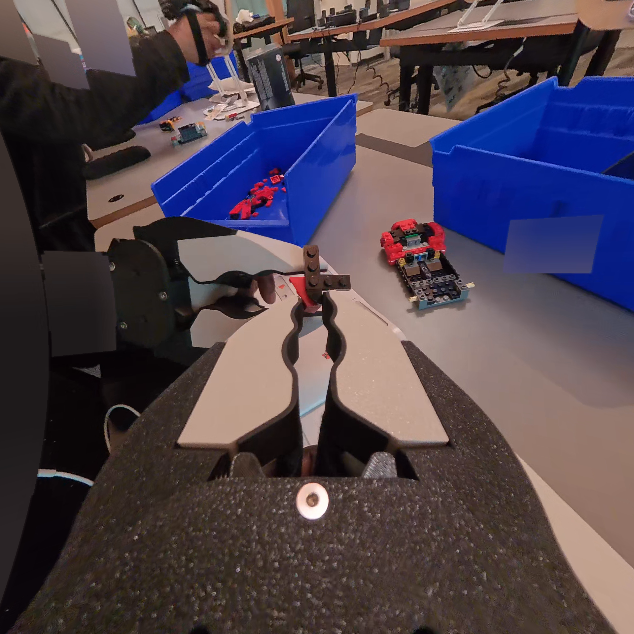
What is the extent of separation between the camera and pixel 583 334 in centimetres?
22.7

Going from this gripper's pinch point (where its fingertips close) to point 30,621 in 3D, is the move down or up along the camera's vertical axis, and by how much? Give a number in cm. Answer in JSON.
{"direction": "down", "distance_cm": 5.6}

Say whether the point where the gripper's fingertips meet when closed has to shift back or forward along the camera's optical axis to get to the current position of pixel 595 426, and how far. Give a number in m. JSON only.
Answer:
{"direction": "forward", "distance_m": 0.041}

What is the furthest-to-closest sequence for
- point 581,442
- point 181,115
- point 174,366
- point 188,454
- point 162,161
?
point 181,115
point 162,161
point 174,366
point 581,442
point 188,454

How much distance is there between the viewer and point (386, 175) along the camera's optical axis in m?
0.473

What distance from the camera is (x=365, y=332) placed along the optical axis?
99mm

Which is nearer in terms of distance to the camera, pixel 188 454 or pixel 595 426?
pixel 188 454

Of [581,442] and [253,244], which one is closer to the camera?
[253,244]

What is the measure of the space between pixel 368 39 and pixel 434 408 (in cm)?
271.5

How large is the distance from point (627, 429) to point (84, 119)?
0.972 m

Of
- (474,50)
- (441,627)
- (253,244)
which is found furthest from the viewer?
(474,50)

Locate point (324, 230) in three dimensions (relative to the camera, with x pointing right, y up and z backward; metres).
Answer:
(0.011, 0.128, -0.395)

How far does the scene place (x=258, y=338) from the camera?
96 millimetres

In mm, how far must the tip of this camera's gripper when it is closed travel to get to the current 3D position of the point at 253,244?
48

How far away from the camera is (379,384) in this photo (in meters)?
0.078

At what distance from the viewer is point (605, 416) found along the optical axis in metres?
0.187

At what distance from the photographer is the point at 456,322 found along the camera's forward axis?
25.7 centimetres

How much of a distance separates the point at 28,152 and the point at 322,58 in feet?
18.361

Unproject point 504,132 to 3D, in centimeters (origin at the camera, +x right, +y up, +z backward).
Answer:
(23.9, 23.5, -33.9)

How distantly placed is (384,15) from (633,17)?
2271mm

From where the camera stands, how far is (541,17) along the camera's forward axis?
3.958ft

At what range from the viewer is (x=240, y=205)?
48.2 cm

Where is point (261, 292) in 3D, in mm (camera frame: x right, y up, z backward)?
(-45, 20, -218)

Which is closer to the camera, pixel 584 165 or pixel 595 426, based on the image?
pixel 595 426

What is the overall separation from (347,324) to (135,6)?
7039 mm

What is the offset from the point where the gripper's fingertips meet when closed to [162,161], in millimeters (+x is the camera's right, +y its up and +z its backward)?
(-422, 418, -587)

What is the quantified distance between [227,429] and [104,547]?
0.091 feet
